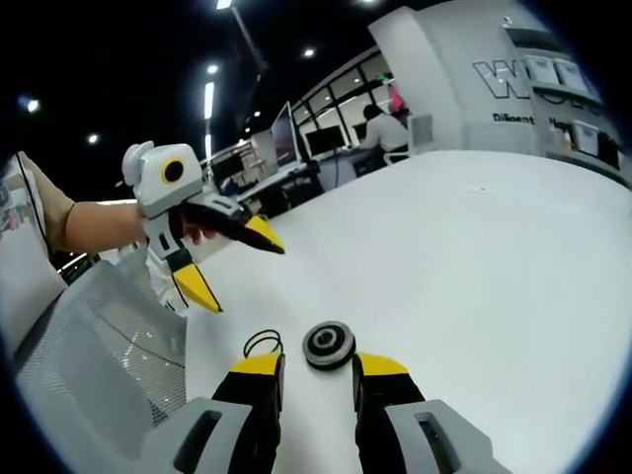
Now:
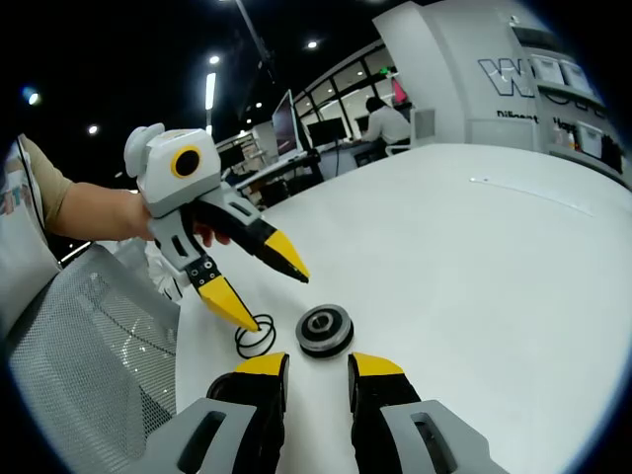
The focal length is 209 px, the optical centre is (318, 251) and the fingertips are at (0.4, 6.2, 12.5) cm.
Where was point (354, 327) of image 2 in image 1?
[355, 342]
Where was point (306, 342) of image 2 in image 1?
[312, 356]
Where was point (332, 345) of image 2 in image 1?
[336, 359]
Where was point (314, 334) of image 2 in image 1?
[319, 349]
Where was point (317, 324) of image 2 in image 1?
[322, 340]
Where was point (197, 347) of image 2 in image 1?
[208, 360]
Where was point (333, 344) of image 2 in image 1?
[337, 358]
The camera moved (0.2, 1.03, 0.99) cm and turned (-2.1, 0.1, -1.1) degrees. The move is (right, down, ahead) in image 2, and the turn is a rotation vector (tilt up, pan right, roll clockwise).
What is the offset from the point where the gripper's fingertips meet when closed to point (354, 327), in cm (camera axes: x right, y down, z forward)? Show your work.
Same point in image 1: (355, 342)
Lens distortion: small
Corrected for the turn = (355, 342) rotated by (2.1, -0.1, 1.1) degrees = (352, 334)
Shift in y = 334 - 327 = 7 px, too small to triangulate
Estimated depth ≈ 15.6 cm
Right of the camera ≈ 2.8 cm
Down from the camera ≈ 6.0 cm
Offset = (right, down, depth) - fingertips = (2.8, 6.0, 15.6) - (0.4, 6.2, 12.5) = (2.4, -0.2, 3.1) cm
Would closing now pinch that exact spot? no
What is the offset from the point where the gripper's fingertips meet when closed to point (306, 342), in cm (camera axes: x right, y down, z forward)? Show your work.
Same point in image 1: (312, 356)
Lens distortion: small
Corrected for the turn = (312, 356) rotated by (2.1, -0.1, 1.1) degrees = (310, 346)
Shift in x = 310 - 306 = 4 px, too small to triangulate
Estimated depth ≈ 13.7 cm
Right of the camera ≈ -0.8 cm
Down from the camera ≈ 6.4 cm
Offset = (right, down, depth) - fingertips = (-0.8, 6.4, 13.7) - (0.4, 6.2, 12.5) = (-1.2, 0.2, 1.2) cm
Would closing now pinch that exact spot? maybe
